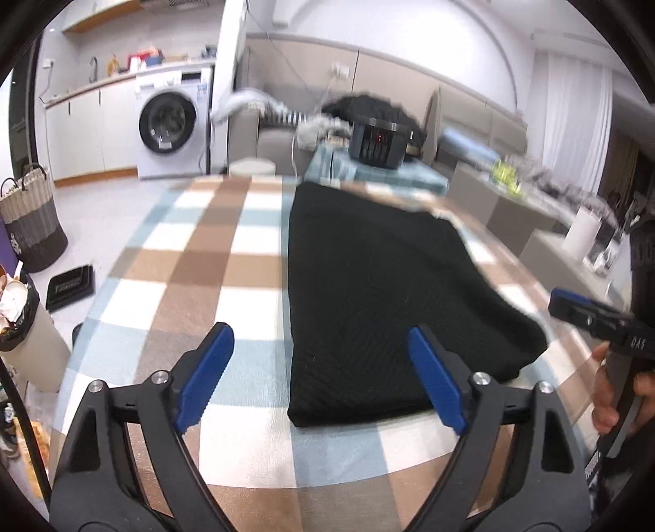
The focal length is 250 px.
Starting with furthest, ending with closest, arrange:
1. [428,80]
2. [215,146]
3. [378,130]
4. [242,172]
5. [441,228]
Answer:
1. [428,80]
2. [215,146]
3. [242,172]
4. [378,130]
5. [441,228]

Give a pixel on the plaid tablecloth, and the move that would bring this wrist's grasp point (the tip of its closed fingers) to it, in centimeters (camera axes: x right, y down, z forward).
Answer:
(196,262), offset (-16.0, -3.3, 18.0)

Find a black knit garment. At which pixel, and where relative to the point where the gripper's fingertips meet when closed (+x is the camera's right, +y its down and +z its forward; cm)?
(377,295), offset (6.8, 0.6, 16.3)

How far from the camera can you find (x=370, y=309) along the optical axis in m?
0.27

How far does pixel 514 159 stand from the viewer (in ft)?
6.60

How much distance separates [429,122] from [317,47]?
1.58 metres

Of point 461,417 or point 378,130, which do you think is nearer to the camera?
point 461,417

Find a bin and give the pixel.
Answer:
(20, 327)

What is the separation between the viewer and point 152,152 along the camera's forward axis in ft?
5.96

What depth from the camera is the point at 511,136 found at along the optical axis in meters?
2.58

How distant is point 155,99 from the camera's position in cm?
149.2

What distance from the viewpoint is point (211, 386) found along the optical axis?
0.08m

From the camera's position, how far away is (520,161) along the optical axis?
6.448 feet

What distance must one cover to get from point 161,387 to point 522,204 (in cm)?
120.6

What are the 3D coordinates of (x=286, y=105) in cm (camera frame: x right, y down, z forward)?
(-32.3, -154.9, 221.5)

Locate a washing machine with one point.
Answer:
(170,127)

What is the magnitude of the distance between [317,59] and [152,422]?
3.00 metres

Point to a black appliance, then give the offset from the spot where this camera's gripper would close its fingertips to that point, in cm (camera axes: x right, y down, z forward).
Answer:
(378, 143), offset (28.6, -60.0, 99.2)

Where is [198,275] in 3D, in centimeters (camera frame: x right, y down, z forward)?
(-14.8, 1.8, 29.2)

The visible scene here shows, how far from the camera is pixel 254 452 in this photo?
14.8 centimetres

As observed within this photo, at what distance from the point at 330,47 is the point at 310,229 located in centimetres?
276.7

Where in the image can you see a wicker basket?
(30, 221)

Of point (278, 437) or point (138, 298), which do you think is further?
point (138, 298)
